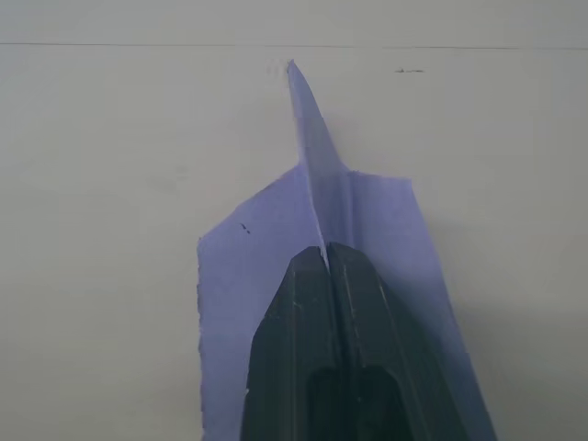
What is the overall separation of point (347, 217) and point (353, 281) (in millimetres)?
45

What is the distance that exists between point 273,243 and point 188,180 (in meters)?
0.068

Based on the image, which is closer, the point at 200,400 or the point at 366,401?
the point at 366,401

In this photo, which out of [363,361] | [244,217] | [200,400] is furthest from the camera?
[244,217]

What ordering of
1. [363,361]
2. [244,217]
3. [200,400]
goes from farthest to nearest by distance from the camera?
1. [244,217]
2. [200,400]
3. [363,361]

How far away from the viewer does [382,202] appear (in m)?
0.124

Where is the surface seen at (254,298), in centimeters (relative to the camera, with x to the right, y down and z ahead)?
(-1.1, 2.3, 10.3)

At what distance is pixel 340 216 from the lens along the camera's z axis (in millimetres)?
112

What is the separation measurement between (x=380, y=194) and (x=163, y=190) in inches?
3.67

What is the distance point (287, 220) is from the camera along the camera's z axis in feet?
0.371

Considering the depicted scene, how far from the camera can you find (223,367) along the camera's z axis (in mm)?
93

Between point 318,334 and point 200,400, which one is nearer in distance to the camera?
point 318,334

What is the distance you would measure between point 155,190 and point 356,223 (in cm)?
9.3

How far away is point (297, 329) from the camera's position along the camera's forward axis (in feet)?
0.207

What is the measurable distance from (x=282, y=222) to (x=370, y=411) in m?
0.065

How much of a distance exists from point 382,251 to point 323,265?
0.037 m

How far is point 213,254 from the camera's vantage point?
0.120 meters

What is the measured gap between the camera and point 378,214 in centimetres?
12.0

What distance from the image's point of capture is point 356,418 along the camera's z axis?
60 millimetres

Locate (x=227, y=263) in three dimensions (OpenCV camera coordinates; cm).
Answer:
(-2.1, 1.4, 11.5)

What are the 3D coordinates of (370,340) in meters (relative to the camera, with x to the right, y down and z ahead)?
(0.013, 0.021, 0.061)

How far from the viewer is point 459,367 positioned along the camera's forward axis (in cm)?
9.1

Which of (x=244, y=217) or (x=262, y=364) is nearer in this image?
(x=262, y=364)
